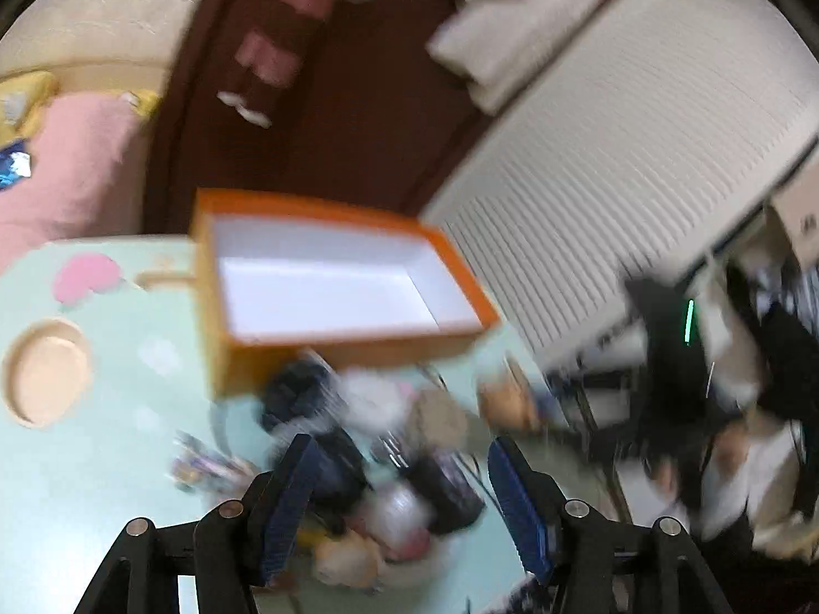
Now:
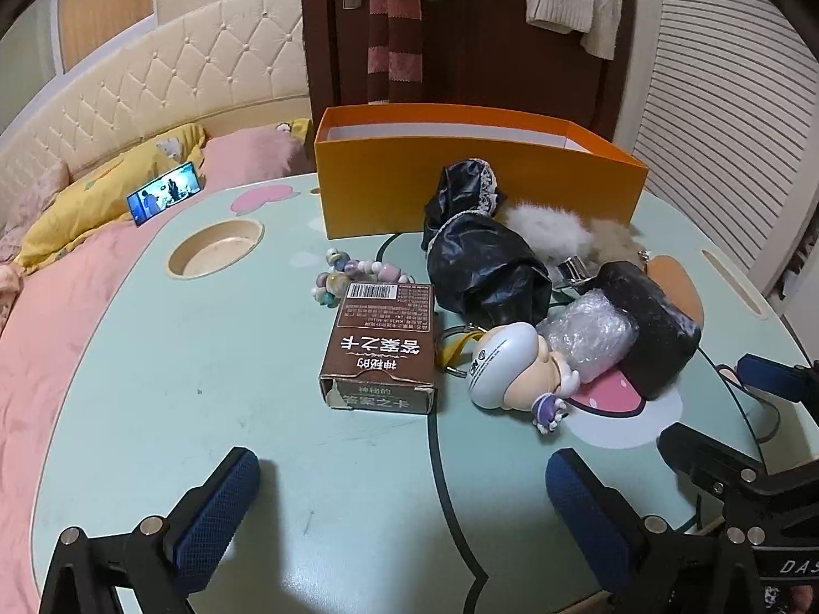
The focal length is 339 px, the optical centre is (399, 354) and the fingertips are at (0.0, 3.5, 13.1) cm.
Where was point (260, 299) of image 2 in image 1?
[115, 474]
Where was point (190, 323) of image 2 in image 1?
[56, 498]
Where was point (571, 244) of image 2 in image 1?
[394, 425]
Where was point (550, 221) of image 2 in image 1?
[378, 400]
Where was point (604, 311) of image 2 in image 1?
[412, 507]
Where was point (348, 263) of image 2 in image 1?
[194, 458]
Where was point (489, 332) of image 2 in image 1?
[329, 543]
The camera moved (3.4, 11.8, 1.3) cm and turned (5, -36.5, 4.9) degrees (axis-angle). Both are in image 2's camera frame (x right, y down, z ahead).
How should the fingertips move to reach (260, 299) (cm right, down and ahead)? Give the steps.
Match in image 1: (115, 474)
Lens distortion: too large to triangulate
Estimated depth ≈ 17.2 cm
Right of the camera ≈ -7.5 cm
Down from the camera ≈ -3.0 cm
Offset = (right, down, depth) − fingertips = (-7.5, -3.0, 17.2) − (0.0, 3.5, 13.1) = (-7.5, -6.5, 4.1) cm
Would closing now pinch that exact spot? no
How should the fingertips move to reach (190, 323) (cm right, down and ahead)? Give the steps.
Match in image 1: (56, 498)
Lens distortion: too large to triangulate
Estimated depth ≈ 16.2 cm
Right of the camera ≈ -11.6 cm
Down from the camera ≈ -1.8 cm
Offset = (right, down, depth) − fingertips = (-11.6, -1.8, 16.2) − (0.0, 3.5, 13.1) = (-11.6, -5.3, 3.1) cm
Would closing now pinch that exact spot? no
